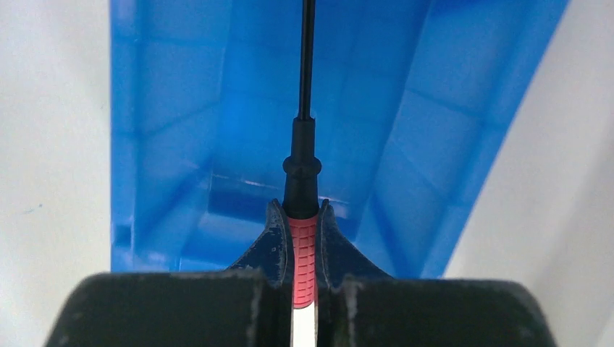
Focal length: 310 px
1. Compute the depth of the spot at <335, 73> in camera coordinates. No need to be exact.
21cm
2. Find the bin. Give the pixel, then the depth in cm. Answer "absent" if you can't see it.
<166, 130>, 16cm
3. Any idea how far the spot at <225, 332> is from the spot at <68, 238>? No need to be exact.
31cm
